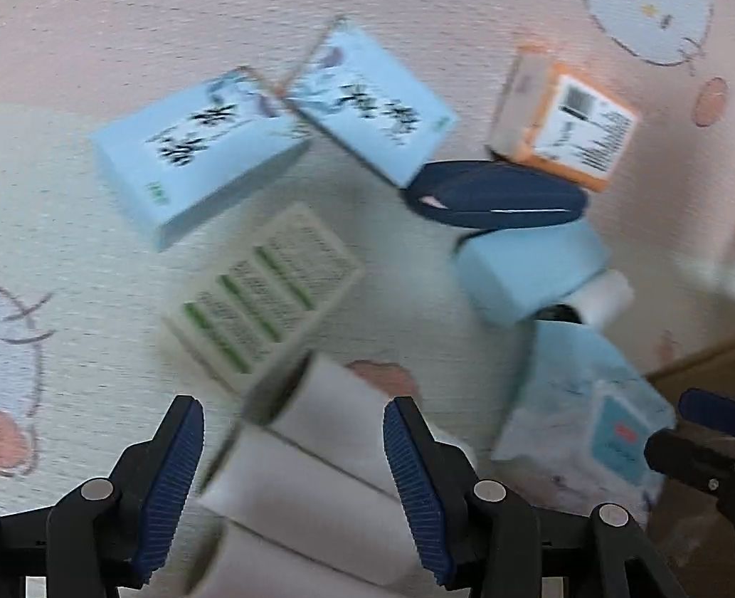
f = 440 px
<question>the depth at point 578,352?</question>
<answer>around 0.249 metres</answer>
<question>Can you estimate how far point 578,352 is from point 664,312?</question>
<answer>around 0.285 metres</answer>
<question>What's the distance between point 95,140 and point 448,486?</question>
<answer>around 0.201 metres</answer>
<question>From point 155,92, how far is point 594,290?</question>
<answer>around 0.340 metres</answer>
<question>the camera and point 111,51 more than 0.1 metres apart? Yes or no?</question>
<answer>yes</answer>
<question>Of the two, point 594,290 and point 448,486, which one is farther back?</question>
<answer>point 594,290</answer>
